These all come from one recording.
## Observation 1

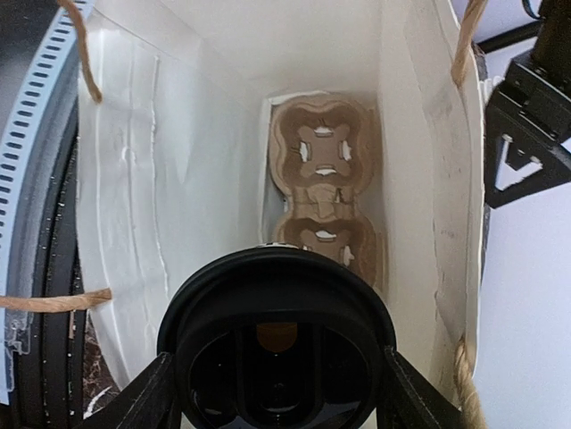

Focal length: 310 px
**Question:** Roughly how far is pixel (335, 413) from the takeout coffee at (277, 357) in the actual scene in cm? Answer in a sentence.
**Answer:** Between pixel (335, 413) and the takeout coffee at (277, 357), the distance is 3.2 cm.

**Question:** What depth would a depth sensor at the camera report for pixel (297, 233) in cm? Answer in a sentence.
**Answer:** The distance between the lens and pixel (297, 233) is 34.8 cm.

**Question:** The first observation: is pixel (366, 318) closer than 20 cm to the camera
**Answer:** yes

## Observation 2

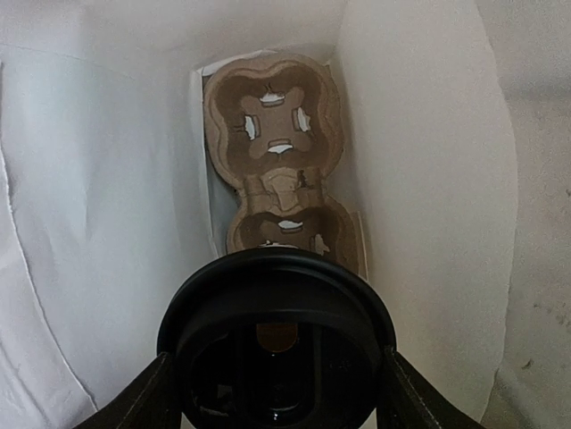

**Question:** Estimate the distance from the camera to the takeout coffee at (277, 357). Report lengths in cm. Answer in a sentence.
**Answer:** Relative to the camera, the takeout coffee at (277, 357) sits at a depth of 9.3 cm.

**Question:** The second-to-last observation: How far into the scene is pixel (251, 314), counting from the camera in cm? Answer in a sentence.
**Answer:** From where the picture was taken, pixel (251, 314) is about 8.3 cm away.

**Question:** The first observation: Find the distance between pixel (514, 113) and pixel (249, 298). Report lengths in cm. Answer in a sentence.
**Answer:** Measured point to point, pixel (514, 113) and pixel (249, 298) are 16.4 cm apart.

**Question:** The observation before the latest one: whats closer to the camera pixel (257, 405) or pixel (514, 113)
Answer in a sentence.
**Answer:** Of pixel (257, 405) and pixel (514, 113), the shallower in depth is pixel (257, 405).

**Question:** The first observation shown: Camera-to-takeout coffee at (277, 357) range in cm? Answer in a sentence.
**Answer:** The distance from the camera to the takeout coffee at (277, 357) comes out to 9.4 cm.

